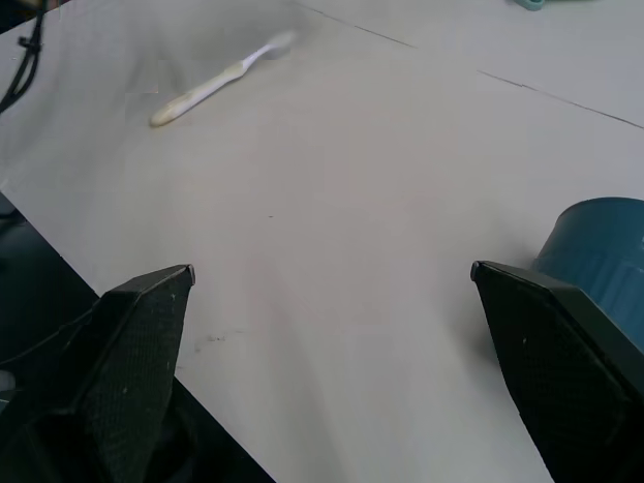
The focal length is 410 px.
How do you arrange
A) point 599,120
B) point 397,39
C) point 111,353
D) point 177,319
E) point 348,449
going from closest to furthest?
point 111,353 → point 177,319 → point 348,449 → point 599,120 → point 397,39

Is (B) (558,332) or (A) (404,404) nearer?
(B) (558,332)

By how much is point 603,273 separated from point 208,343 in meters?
0.229

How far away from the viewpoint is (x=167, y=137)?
0.402 m

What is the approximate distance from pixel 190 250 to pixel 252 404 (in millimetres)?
132

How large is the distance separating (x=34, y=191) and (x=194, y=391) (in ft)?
0.909

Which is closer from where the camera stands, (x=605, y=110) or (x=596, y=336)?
(x=596, y=336)

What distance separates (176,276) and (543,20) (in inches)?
20.73

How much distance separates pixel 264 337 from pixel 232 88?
28.6cm

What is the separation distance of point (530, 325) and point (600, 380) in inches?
0.69

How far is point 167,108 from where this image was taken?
406 millimetres

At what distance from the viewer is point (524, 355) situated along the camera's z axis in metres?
0.080

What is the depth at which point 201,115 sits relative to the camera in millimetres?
413

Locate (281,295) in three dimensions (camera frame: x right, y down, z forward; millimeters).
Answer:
(-28, 38, 285)

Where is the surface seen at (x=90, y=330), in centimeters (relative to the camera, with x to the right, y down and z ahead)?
(-3.7, 1.4, 6.5)

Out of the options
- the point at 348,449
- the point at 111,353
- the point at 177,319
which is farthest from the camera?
the point at 348,449

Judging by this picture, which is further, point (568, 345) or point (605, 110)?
point (605, 110)

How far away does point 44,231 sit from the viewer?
13.99 inches

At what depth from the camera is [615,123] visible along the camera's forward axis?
1.145 ft

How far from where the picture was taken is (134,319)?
69 millimetres

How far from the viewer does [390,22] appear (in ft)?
1.585

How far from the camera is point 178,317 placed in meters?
0.092

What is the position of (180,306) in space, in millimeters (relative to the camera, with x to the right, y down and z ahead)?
(-33, 15, 94)
